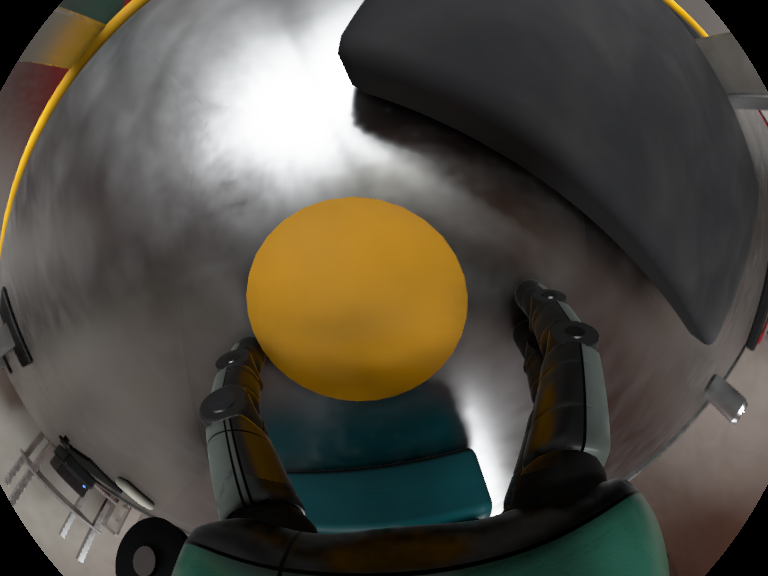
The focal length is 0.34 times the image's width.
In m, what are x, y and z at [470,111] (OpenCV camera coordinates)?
(0.027, -0.055, 0.065)

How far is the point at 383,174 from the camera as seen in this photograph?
4.08 inches

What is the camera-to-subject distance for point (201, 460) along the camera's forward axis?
180 mm

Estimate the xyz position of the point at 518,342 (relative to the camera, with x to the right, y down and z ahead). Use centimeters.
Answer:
(6.9, 2.8, 11.9)

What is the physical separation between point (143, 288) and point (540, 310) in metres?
0.217

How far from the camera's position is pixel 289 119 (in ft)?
0.304

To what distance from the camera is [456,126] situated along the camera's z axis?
83 mm

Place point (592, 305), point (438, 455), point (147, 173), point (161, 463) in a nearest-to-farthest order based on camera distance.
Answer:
point (147, 173), point (592, 305), point (438, 455), point (161, 463)

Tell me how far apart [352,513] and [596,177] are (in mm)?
225

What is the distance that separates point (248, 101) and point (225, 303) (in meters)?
0.103

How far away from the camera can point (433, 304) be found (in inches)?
4.42

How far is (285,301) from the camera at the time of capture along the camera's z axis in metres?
0.110

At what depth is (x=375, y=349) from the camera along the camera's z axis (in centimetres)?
12.0

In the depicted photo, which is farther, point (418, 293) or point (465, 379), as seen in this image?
point (465, 379)

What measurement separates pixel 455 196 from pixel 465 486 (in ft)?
0.582

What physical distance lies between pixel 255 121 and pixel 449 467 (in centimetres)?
23.8

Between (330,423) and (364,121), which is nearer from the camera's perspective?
(364,121)

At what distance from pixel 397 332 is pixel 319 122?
0.330 ft

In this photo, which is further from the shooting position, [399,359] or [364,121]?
[399,359]

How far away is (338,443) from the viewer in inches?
6.32

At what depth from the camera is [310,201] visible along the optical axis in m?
0.106

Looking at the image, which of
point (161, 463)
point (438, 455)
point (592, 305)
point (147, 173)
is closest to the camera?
point (147, 173)

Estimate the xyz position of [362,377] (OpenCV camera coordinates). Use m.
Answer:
(-0.011, 0.045, 0.125)
